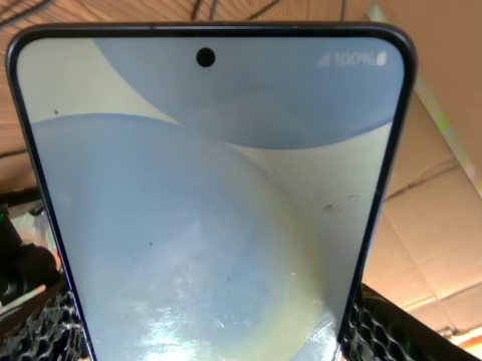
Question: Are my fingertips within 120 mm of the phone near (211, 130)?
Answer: Yes.

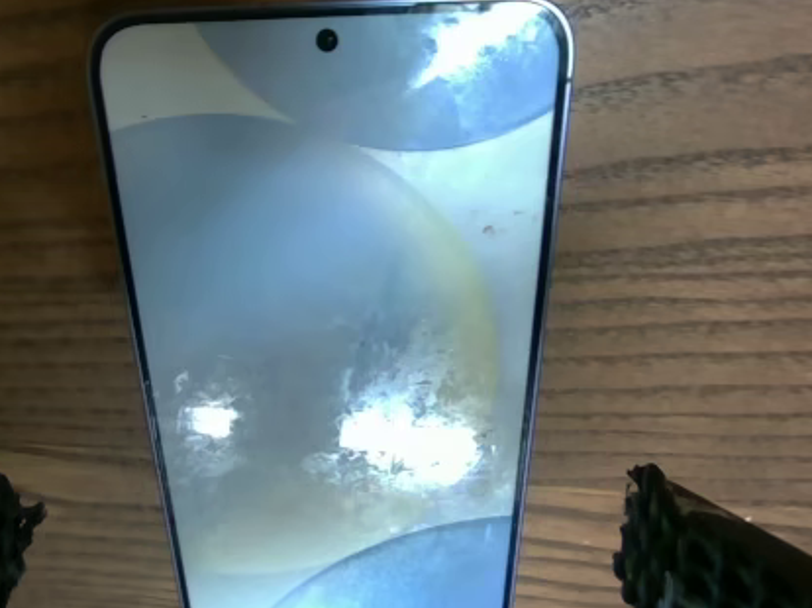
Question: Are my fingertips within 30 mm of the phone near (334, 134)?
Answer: No.

